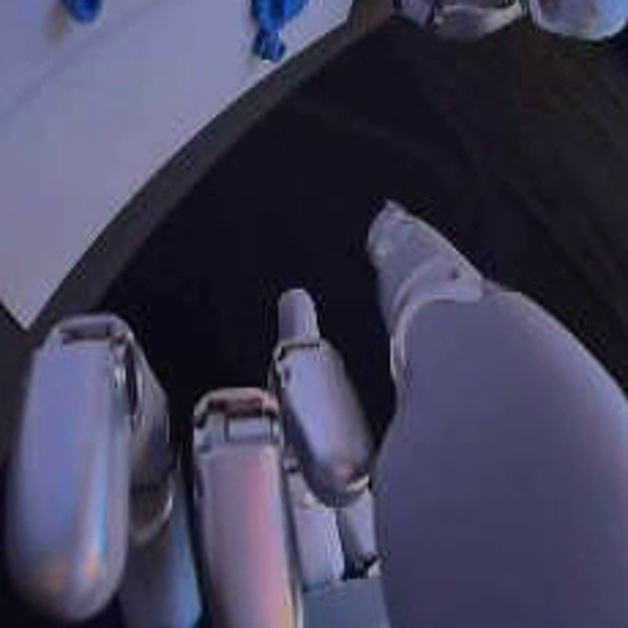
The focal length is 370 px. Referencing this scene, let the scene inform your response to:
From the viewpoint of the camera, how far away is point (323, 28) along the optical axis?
356 millimetres

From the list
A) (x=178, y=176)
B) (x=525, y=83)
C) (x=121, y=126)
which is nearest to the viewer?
(x=121, y=126)

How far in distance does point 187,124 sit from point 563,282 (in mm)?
965

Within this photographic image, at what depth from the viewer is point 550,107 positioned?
3.665 ft

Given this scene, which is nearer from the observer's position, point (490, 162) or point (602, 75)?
point (490, 162)

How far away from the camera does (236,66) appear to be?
27.5cm

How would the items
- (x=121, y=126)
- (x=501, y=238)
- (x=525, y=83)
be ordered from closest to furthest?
(x=121, y=126)
(x=501, y=238)
(x=525, y=83)

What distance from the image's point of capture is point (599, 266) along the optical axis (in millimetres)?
912

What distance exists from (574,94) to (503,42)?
0.394 meters

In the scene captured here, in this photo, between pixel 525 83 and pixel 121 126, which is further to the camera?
pixel 525 83

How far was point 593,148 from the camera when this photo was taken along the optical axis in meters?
1.128

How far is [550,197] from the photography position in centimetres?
94.0

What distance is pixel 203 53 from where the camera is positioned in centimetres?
23.2

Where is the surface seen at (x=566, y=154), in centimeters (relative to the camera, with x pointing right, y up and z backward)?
(85.7, 48.1, -104.9)

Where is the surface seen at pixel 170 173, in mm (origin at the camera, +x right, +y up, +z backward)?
(-124, 95, -302)

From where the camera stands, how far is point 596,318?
84.1cm

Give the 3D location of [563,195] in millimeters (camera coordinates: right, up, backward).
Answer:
(772, 326, -967)

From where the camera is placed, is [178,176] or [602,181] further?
[602,181]

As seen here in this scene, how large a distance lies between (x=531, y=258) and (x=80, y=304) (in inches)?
37.04

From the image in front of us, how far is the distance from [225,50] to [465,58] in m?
1.106

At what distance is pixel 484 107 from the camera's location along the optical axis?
987mm

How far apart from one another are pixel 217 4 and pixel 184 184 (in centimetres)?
14.4

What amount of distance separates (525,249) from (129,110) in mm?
915
